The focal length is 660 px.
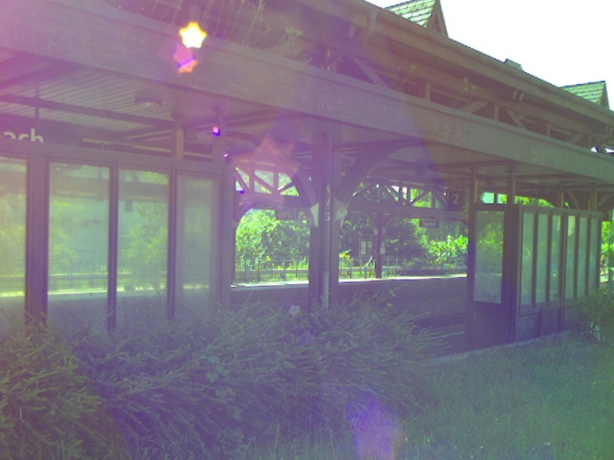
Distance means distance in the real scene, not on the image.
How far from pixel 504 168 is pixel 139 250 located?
8.13 m

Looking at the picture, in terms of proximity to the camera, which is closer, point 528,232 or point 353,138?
point 353,138

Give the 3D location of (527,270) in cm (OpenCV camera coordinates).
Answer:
(359, 65, 1101)

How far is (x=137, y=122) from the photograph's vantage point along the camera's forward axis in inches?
296

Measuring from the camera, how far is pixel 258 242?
111ft

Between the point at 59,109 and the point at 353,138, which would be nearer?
the point at 59,109

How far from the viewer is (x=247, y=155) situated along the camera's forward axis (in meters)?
10.1

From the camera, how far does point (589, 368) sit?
8.02m

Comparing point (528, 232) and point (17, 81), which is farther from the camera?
point (528, 232)

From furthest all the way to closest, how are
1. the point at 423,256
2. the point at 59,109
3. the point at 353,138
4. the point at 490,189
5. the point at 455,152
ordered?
the point at 423,256, the point at 490,189, the point at 455,152, the point at 353,138, the point at 59,109

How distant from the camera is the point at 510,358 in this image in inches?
342

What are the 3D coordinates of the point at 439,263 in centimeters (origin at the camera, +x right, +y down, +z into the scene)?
(786, 195, 4005)

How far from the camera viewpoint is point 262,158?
10.3m

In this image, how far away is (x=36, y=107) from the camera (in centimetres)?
623

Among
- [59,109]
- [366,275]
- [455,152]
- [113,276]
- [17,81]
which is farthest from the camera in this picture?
[366,275]

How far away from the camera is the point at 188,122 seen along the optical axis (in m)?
7.34

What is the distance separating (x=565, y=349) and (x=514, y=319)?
1675 mm

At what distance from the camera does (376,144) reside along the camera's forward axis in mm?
8823

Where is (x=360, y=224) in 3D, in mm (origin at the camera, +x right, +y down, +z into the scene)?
(3162, -308, 39983)

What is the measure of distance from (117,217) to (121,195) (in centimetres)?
19

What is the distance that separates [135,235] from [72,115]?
2.32 meters

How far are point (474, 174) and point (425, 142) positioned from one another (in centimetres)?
491

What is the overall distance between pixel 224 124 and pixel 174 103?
114 cm
